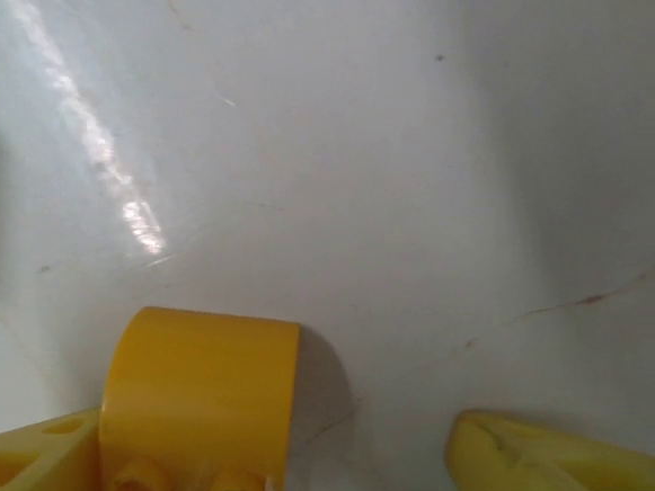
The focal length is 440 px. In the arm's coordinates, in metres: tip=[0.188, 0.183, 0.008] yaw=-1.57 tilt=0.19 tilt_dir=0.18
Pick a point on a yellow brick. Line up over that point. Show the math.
Yellow brick: pixel (204, 394)
Spot straight below the gripper: (298, 428)
Gap right in the image ≈ -0.016 m
Gap up in the image ≈ 0.018 m
Image right, in the arm's axes = (cos(yaw), sin(yaw)) = (cos(-1.57), sin(-1.57)) = (0.001, -1.000)
Image up, in the arm's axes = (-sin(yaw), cos(yaw)) = (1.000, 0.001)
Move = gap right × image right + gap up × image up = -0.016 × (0.001, -1.000) + 0.018 × (1.000, 0.001) = (0.018, 0.016) m
New position = tip + move = (0.188, 0.183) + (0.018, 0.016) = (0.206, 0.199) m
Distance to move = √(0.018² + 0.016²) = 0.024 m
Lined up already (within 0.02 m)? 0.024 ≥ 0.02, so no
